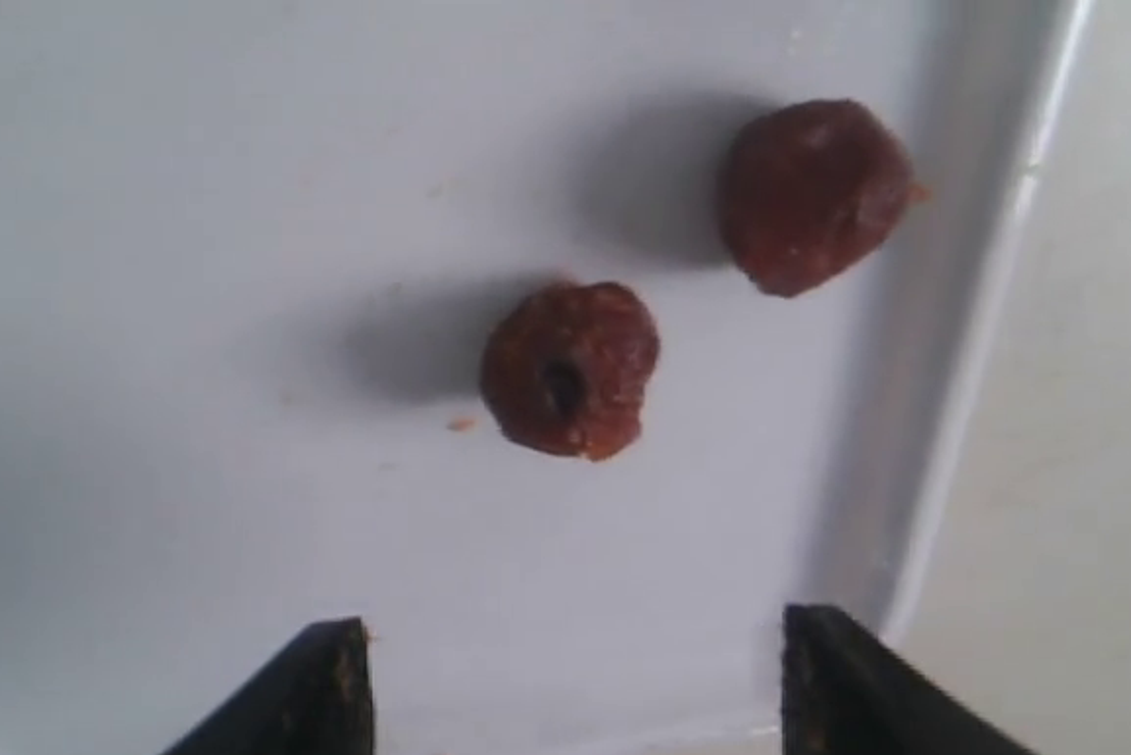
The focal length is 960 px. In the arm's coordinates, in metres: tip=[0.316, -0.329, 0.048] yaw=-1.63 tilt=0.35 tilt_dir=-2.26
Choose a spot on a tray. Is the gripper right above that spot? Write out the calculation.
Tray: at (240, 234)
Spot straight below the gripper: (480, 453)
Gap right in the image ≈ -0.031 m
Gap up in the image ≈ 0.041 m
Image right, in the arm's axes = (cos(yaw), sin(yaw)) = (cos(-1.63), sin(-1.63)) = (-0.059, -0.998)
Image up, in the arm's axes = (-sin(yaw), cos(yaw)) = (0.998, -0.059)
Move = gap right * image right + gap up * image up = -0.031 * (-0.059, -0.998) + 0.041 * (0.998, -0.059) = (0.043, 0.029) m
Target = tip + move = (0.316, -0.329) + (0.043, 0.029) = (0.359, -0.300) m
Length of the move = sqrt(0.043^2 + 0.029^2) = 0.052 m
Lined up (within 0.02 m)? 0.052 >= 0.02, so no
